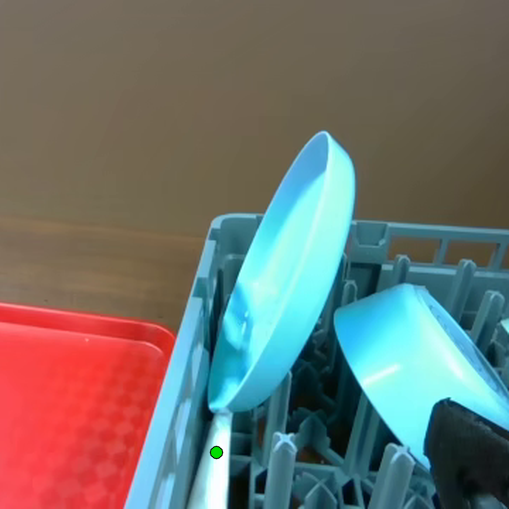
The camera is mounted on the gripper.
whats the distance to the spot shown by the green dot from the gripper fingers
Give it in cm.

18.3

